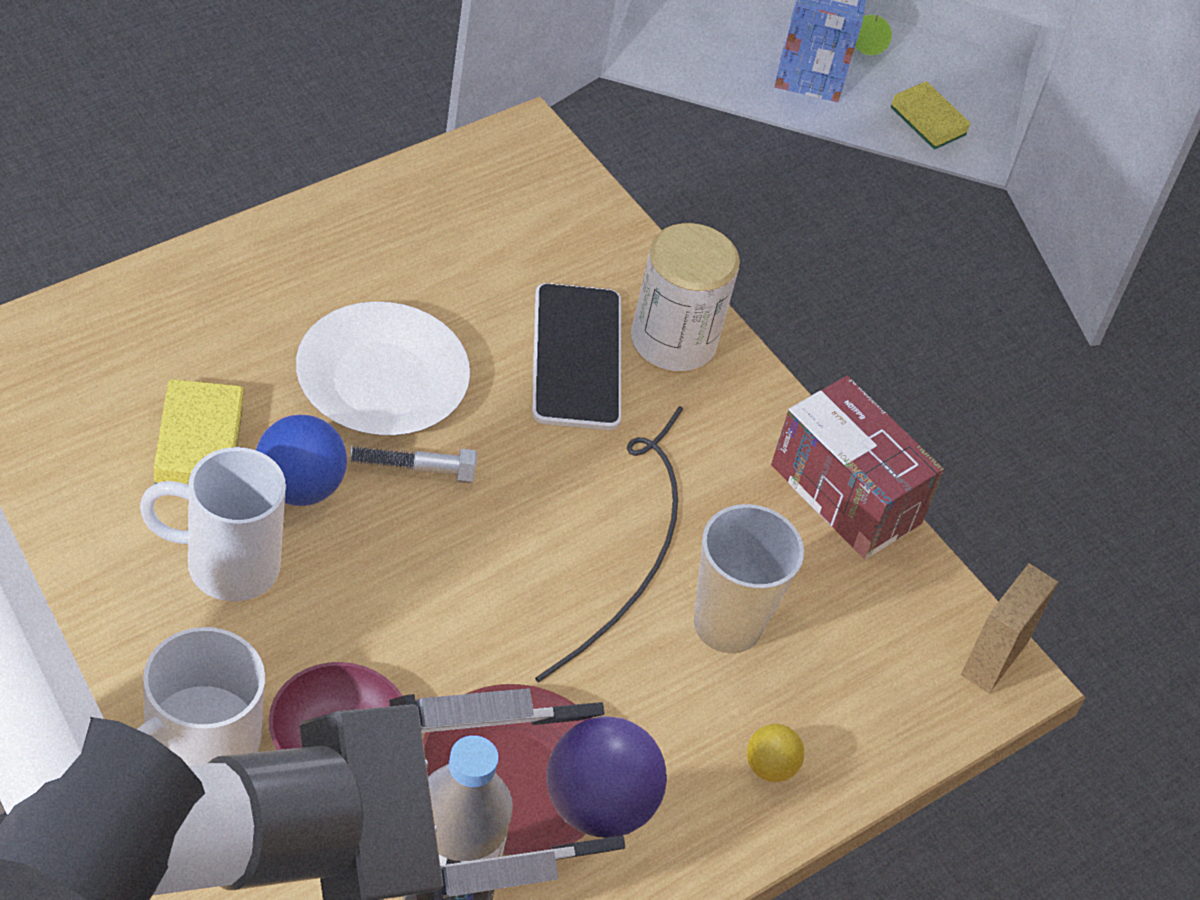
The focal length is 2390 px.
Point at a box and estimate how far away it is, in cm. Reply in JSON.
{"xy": [1009, 628], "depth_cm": 178.7}
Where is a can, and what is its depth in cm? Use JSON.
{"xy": [684, 297], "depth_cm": 193.3}
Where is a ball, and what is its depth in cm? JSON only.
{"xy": [775, 752], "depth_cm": 174.3}
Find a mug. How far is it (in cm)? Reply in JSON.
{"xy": [223, 543], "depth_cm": 174.9}
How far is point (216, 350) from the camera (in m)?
1.95
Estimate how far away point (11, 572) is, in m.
1.15
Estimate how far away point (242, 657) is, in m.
1.71
